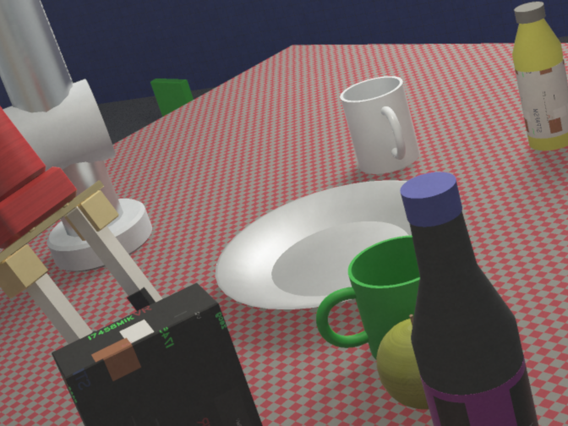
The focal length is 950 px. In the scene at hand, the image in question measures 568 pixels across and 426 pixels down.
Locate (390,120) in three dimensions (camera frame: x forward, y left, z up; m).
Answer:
(1.059, -0.118, 0.103)

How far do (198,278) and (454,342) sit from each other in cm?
52.3

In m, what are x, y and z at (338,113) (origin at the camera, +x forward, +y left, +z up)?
(1.346, -0.077, 0.140)

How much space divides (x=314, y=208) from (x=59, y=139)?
0.959 feet

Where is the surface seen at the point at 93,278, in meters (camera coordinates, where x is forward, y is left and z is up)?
(1.081, 0.218, -0.075)

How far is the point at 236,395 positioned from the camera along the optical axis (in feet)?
1.922

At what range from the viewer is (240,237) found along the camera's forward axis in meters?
1.013

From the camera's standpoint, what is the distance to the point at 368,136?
1.100 meters

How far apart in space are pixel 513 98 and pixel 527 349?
1.781 feet

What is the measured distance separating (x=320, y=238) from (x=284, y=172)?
22.1 cm

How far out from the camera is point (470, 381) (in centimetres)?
52.3

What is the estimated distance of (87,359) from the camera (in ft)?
1.788

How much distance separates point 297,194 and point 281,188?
0.036 m

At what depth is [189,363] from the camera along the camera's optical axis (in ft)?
1.856

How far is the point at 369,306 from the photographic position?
749mm

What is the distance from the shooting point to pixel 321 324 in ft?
2.514

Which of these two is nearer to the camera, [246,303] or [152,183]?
[246,303]

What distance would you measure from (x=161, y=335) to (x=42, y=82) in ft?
1.878

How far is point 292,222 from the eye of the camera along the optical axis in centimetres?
103.3
